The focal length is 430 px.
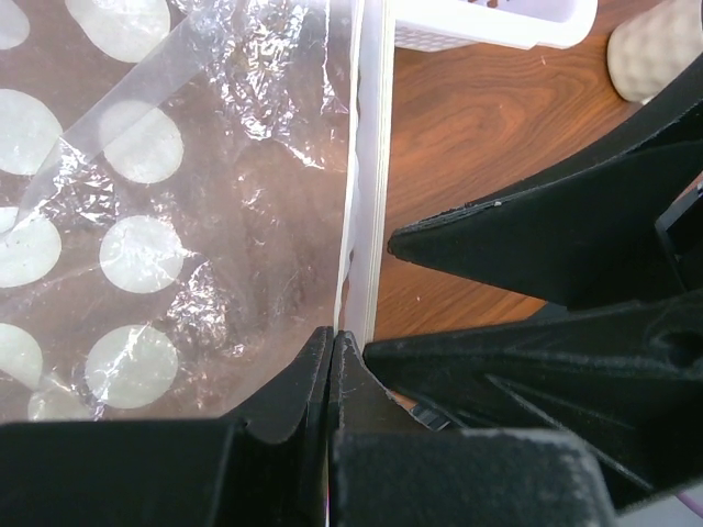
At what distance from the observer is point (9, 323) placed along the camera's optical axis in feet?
0.645

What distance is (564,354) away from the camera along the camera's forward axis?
0.320ft

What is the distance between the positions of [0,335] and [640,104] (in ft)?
1.967

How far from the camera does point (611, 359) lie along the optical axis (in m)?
0.091

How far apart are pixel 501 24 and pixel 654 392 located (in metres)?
0.187

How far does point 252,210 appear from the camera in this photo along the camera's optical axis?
252mm

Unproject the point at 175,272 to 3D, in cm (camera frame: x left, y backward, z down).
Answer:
(10.1, -23.4, 0.3)

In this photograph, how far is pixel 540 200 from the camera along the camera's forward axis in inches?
5.67

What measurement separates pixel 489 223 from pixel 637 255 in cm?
5.1

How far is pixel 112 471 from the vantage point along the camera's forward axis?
3.1 cm

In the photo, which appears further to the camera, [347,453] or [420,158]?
[420,158]

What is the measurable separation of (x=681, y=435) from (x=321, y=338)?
9.3cm

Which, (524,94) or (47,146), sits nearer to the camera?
(47,146)

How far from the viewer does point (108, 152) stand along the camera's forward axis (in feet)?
0.718

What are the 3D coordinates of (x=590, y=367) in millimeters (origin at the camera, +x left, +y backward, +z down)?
(-51, -94, 22)

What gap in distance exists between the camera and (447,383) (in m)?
0.119

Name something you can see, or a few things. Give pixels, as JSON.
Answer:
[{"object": "zipper", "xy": [368, 165]}]

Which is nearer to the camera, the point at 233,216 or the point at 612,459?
the point at 612,459
